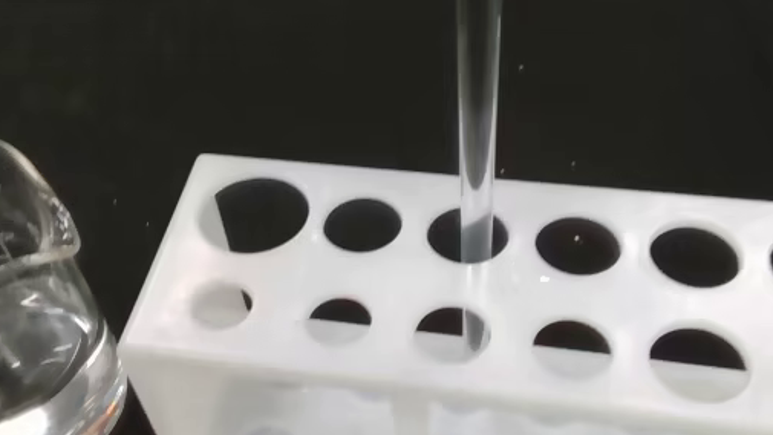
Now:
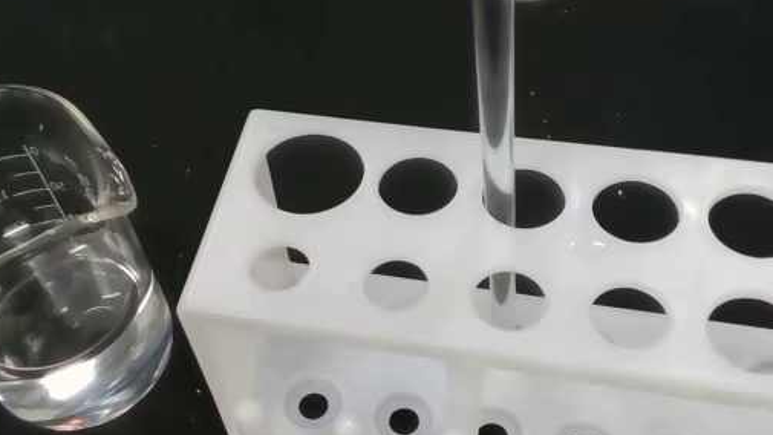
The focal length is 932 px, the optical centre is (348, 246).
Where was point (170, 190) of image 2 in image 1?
[129, 243]
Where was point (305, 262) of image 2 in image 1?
[249, 301]
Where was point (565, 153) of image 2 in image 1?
[510, 191]
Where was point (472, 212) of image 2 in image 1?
[416, 248]
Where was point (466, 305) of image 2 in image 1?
[408, 339]
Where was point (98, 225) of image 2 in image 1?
[42, 268]
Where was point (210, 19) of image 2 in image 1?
[173, 77]
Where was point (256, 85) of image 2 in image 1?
[217, 139]
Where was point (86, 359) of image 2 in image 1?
[32, 408]
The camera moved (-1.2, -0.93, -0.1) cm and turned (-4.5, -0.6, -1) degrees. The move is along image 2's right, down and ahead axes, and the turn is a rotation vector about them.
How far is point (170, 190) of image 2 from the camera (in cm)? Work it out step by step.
Same point in image 1: (129, 243)
Lens distortion: small
With the camera's turn undone = (129, 243) rotated by (4.5, 0.6, 1) degrees = (139, 166)
Parallax in x = 139 - 170 = -31 px
Pixels from centre = 139 - 348 = -209 px
Depth = (focal length × move right - pixels from centre × move ahead) / parallax = (932 × (-1.2) - (-209) × (-0.1)) / (-31) = (-1118.4 - 20.9) / (-31) = -1139.3 / (-31) = 36.8 cm
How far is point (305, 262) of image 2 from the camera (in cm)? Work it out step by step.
Same point in image 1: (249, 301)
Lens distortion: small
With the camera's turn undone = (249, 301) rotated by (4.5, 0.6, 1) degrees = (259, 226)
Parallax in x = 259 - 305 = -46 px
Pixels from centre = 259 - 348 = -89 px
Depth = (focal length × move right - pixels from centre × move ahead) / parallax = (932 × (-1.2) - (-89) × (-0.1)) / (-46) = (-1118.4 - 8.9) / (-46) = -1127.3 / (-46) = 24.5 cm
